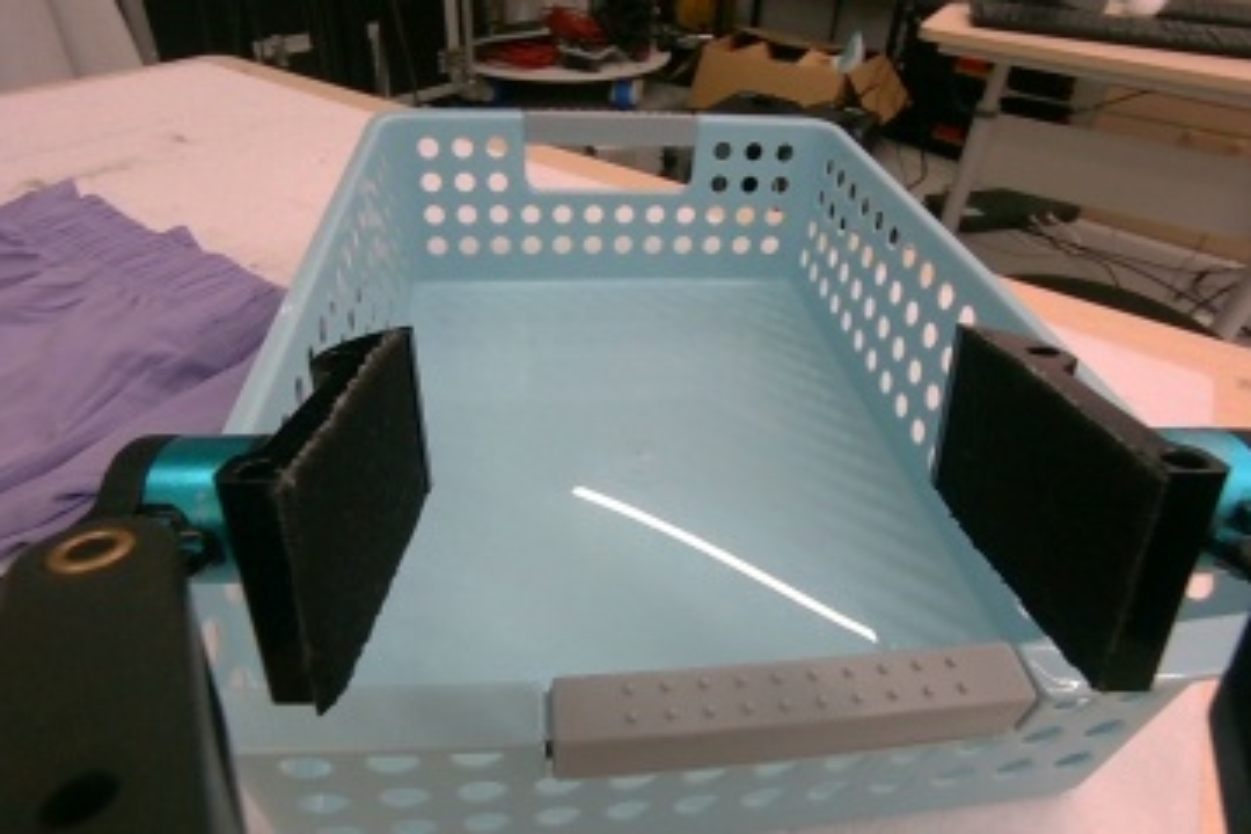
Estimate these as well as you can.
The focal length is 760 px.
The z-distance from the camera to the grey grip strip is 0.128 metres.
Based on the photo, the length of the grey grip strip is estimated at 0.088 metres.
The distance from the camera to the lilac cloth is 0.280 metres.
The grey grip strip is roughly 0.016 metres across.
